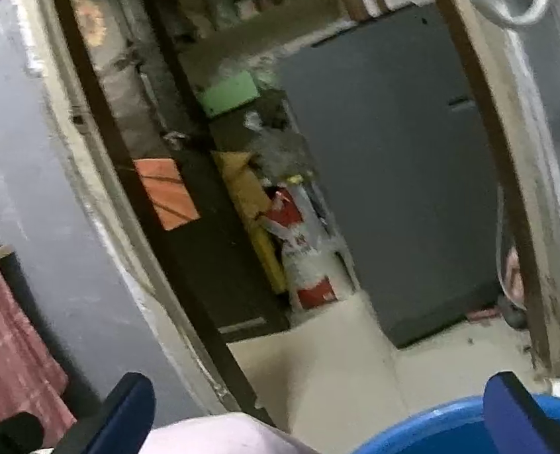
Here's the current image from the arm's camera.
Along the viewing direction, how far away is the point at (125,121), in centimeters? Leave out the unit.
142.8
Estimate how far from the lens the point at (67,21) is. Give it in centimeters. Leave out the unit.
65.9
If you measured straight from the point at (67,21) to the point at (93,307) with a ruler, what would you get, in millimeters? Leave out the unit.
569
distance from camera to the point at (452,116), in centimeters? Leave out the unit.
93.1
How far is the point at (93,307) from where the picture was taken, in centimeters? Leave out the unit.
69.5
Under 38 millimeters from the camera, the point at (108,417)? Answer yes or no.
No.
